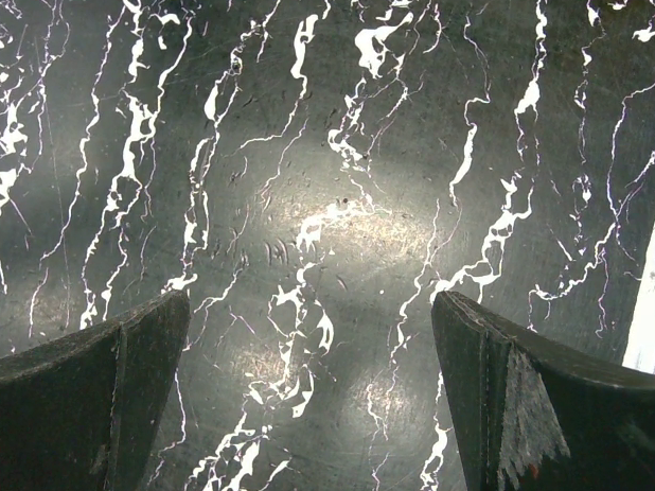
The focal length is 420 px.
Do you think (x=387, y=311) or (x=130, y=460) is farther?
(x=387, y=311)

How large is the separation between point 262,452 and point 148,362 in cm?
22.5

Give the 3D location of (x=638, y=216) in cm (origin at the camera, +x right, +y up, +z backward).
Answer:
(23.1, 2.1, -30.3)

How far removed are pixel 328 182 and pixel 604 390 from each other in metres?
0.268

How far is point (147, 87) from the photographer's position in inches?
12.86

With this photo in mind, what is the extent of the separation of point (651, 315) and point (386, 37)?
291mm

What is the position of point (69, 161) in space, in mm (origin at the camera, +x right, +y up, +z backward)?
(-201, 65, -325)

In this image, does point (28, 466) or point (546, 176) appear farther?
point (546, 176)

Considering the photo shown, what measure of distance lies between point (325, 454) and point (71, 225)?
10.23 inches

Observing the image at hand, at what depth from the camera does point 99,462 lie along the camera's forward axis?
8.9 cm

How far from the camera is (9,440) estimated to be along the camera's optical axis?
0.064 m

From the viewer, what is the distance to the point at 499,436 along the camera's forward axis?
3.67 inches

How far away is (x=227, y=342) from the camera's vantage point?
311 mm

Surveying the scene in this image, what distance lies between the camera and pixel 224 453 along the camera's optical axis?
0.306 metres

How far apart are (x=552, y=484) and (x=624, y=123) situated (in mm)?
325

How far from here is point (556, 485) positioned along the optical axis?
0.074 meters

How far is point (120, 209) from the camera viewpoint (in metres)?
0.321

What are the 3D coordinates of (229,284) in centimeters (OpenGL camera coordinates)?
(-7.4, -2.9, -31.4)

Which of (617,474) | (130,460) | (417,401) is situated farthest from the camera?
(417,401)

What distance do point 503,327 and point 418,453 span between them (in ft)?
0.777

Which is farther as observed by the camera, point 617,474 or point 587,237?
point 587,237

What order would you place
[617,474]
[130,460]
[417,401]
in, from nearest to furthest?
[617,474] → [130,460] → [417,401]

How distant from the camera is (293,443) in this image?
30.4 cm
